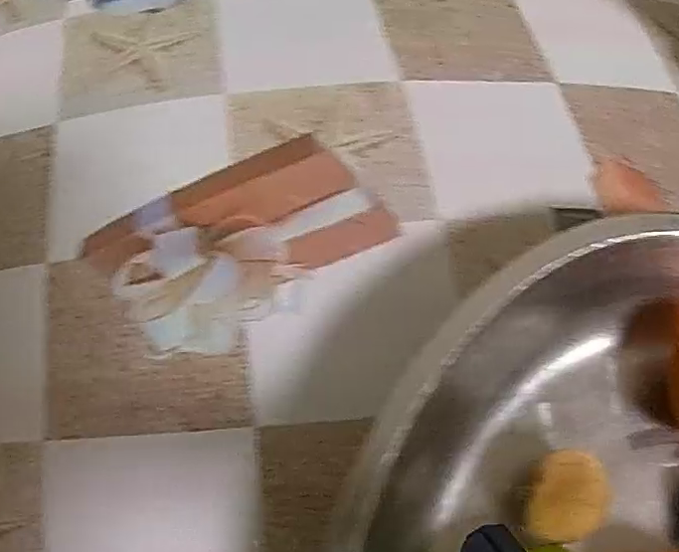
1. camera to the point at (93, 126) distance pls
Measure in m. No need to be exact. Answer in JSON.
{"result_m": 0.21}
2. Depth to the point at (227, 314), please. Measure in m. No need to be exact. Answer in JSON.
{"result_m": 0.19}
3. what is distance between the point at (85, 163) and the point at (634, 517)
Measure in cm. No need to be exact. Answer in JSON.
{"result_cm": 22}
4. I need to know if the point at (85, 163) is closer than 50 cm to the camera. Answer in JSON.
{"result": true}
